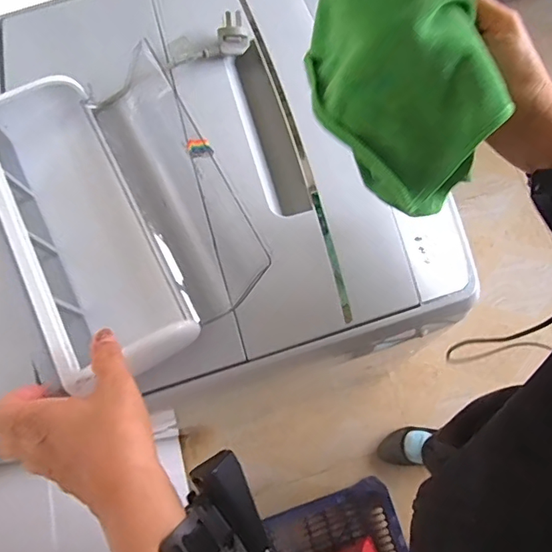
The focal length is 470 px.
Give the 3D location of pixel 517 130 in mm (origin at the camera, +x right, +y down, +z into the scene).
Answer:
(179, -108, 328)

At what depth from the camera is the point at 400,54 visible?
0.30 metres

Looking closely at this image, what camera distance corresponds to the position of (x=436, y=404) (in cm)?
129.5

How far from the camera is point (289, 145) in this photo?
52.7 cm

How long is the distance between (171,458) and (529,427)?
1180mm

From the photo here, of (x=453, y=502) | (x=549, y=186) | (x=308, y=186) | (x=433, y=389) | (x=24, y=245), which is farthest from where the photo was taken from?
(x=433, y=389)

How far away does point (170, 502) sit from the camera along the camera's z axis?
0.31 meters

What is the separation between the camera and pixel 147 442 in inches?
12.84

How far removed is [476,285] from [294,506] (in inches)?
37.96

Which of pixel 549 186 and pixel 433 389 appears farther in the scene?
pixel 433 389

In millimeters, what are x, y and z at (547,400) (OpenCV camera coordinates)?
(140, 63, 234)

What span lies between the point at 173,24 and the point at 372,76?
0.38 meters

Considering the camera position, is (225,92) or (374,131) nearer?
(374,131)

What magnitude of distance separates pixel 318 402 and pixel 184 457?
14.95 inches

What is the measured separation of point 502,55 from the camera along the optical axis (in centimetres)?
31.2

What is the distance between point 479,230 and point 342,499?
853mm

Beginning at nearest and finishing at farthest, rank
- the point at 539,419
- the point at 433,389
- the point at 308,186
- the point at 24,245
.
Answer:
the point at 539,419 < the point at 24,245 < the point at 308,186 < the point at 433,389

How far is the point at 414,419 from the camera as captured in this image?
50.58 inches

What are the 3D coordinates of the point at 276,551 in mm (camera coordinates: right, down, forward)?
(9, 671, 1221)

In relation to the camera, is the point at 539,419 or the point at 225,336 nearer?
the point at 539,419

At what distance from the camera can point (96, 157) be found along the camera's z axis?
51.0 cm

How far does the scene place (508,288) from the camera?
4.590ft

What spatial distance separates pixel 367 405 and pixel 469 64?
3.830ft
